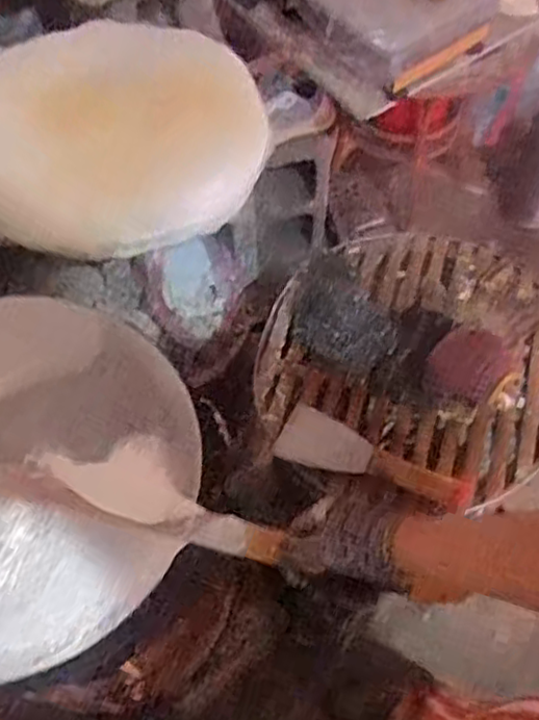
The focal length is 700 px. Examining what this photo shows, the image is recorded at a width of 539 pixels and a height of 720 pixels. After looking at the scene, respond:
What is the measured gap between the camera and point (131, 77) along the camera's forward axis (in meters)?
0.921

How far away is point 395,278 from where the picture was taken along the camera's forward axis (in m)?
0.939

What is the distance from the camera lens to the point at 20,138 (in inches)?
34.67

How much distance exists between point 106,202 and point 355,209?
1.133 meters

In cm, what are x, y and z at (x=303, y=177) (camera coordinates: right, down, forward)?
(8.0, -40.6, 162.3)

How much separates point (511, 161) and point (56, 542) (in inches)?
59.27

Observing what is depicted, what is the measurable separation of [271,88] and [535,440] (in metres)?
1.005

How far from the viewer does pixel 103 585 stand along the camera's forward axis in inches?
25.29

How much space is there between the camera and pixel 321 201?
1677 mm

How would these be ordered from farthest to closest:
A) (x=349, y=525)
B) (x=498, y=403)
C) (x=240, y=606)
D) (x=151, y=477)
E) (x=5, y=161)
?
(x=240, y=606)
(x=5, y=161)
(x=498, y=403)
(x=151, y=477)
(x=349, y=525)

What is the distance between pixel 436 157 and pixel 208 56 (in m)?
0.909

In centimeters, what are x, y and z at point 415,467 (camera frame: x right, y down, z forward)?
(16.4, 12.1, 76.9)

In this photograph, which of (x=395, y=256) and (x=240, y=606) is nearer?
(x=395, y=256)

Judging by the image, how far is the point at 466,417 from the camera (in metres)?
0.798

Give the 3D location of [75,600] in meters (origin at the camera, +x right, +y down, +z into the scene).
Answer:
(-0.173, 0.217, 0.636)

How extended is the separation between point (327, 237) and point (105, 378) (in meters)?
1.129

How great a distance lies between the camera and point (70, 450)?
2.281 feet

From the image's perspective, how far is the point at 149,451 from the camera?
700 millimetres

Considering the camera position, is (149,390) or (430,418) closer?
(149,390)

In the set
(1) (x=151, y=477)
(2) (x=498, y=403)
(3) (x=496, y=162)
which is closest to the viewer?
(1) (x=151, y=477)

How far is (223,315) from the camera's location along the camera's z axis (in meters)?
1.059

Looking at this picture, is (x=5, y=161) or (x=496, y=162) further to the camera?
(x=496, y=162)

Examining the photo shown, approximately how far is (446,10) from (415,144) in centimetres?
40.4
